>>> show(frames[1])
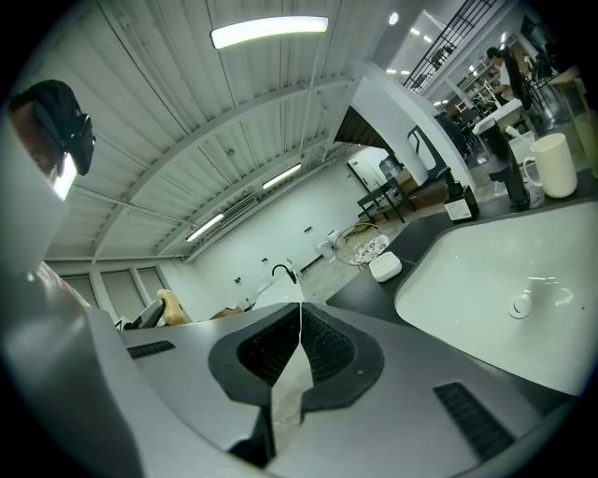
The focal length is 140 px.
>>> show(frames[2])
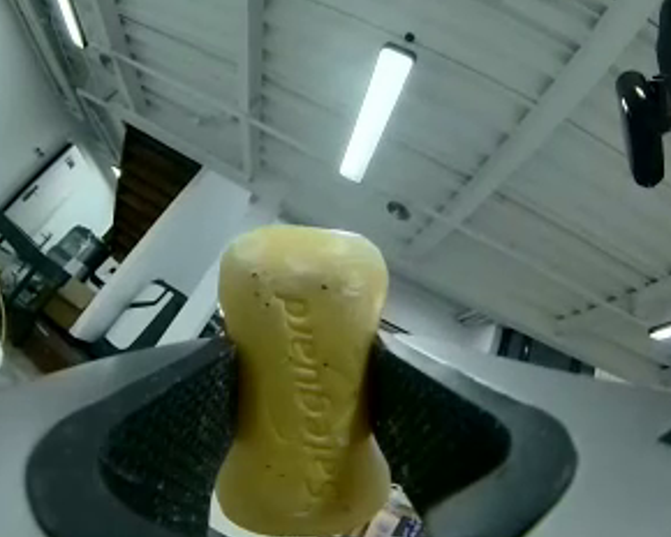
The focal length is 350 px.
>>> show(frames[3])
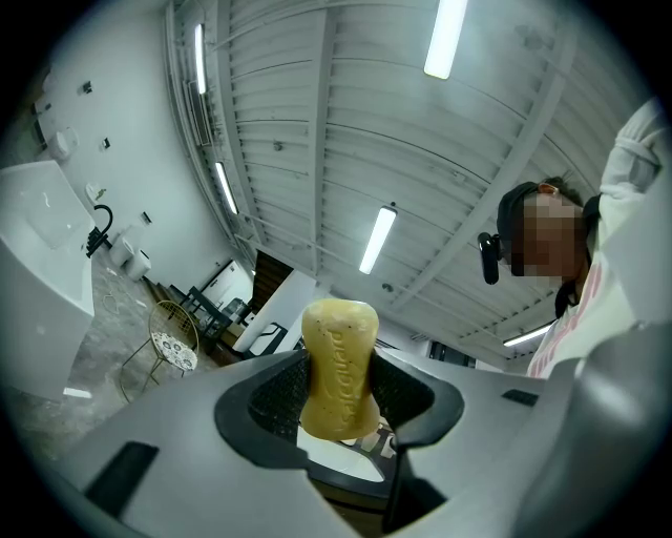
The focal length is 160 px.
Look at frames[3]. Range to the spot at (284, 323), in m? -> 3.48
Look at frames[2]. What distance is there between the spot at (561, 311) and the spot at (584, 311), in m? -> 0.25
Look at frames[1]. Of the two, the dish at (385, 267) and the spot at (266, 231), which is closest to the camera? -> dish at (385, 267)
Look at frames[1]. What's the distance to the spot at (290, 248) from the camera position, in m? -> 4.29
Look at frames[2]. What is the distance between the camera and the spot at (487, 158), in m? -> 2.24
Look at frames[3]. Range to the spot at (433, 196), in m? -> 1.47
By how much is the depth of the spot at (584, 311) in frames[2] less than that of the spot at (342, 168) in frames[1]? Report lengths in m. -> 1.22
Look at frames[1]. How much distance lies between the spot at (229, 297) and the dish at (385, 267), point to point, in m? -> 4.90
